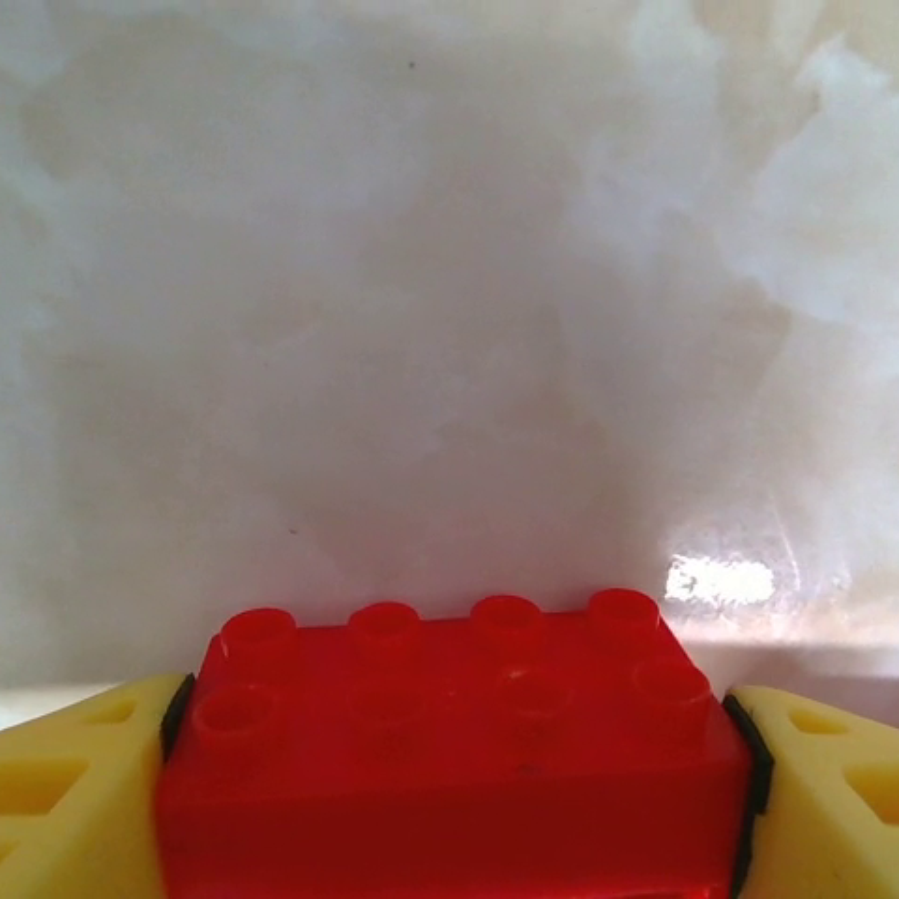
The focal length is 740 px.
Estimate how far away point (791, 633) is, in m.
0.114
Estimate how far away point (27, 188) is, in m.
0.082
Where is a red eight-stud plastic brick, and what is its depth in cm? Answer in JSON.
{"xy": [514, 750], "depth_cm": 7.8}
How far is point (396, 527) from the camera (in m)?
0.100
